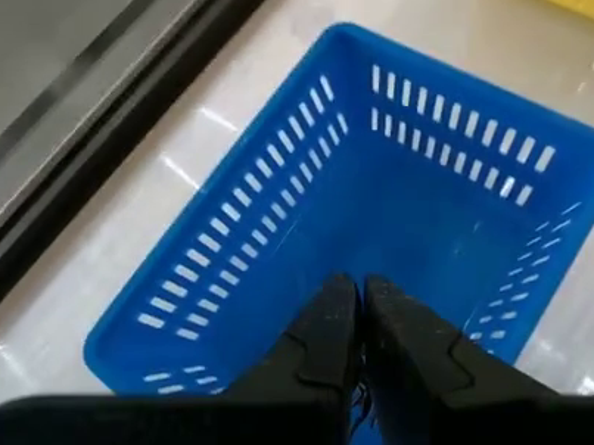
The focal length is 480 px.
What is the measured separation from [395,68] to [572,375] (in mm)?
134

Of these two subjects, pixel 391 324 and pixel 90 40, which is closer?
pixel 391 324

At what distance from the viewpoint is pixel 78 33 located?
155.3 centimetres

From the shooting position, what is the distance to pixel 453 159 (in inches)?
7.82

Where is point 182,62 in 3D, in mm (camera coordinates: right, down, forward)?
(-61, -85, 253)

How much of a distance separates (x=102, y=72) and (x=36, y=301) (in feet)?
4.573

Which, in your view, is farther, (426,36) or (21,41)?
(21,41)

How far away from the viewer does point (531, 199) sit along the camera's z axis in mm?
186

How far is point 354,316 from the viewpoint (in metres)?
0.083

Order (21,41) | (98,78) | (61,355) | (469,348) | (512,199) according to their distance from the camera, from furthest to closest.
(21,41) > (98,78) > (61,355) > (512,199) > (469,348)

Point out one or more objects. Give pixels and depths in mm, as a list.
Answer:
- blue basket [370, 221]: 211 mm

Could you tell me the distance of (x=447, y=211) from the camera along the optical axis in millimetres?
204

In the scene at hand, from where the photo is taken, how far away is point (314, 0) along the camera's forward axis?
26.3cm

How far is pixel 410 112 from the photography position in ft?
0.631

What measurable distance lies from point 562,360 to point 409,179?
0.312 ft

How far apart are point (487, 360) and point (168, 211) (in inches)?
7.74

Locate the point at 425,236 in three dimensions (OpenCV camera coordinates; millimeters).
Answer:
(55, 6, 204)

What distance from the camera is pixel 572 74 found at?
21.4cm
